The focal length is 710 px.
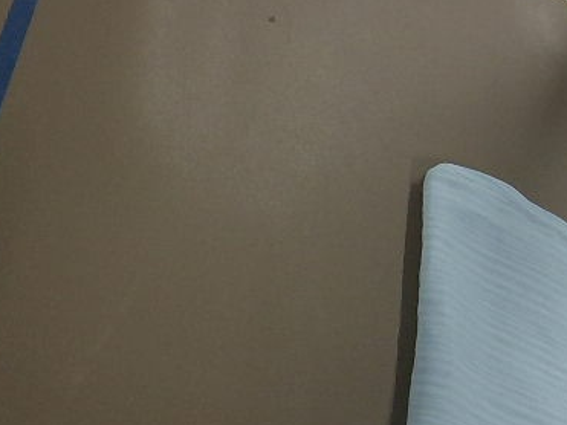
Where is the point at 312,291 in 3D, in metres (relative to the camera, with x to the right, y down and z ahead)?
(0.014, 0.037, 0.342)

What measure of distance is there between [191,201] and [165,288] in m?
0.043

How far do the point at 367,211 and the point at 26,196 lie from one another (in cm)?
17.1

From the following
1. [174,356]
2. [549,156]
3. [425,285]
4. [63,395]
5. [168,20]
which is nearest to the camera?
[63,395]

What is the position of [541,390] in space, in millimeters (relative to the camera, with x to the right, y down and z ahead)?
(137, 95, 391)

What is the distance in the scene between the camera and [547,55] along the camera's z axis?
19.02 inches

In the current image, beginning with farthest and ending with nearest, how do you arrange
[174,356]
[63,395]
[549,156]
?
1. [549,156]
2. [174,356]
3. [63,395]

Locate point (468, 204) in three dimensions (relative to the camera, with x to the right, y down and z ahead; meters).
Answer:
(0.104, -0.005, 0.406)

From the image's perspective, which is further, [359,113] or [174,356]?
[359,113]

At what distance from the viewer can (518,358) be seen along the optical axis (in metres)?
0.391

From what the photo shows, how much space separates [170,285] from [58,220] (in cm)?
5.5

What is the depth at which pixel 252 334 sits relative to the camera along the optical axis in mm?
320

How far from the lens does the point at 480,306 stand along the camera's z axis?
0.390 metres

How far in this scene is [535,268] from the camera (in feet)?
1.362

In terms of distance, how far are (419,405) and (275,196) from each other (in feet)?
0.399

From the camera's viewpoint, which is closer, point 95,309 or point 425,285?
point 95,309

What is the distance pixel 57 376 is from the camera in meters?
0.274

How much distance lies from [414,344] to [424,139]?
11.7 centimetres

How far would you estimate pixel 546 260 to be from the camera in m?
0.420

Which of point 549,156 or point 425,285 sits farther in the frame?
point 549,156

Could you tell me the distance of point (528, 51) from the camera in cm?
47.5

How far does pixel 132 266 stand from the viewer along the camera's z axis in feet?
0.990

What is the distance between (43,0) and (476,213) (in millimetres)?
255
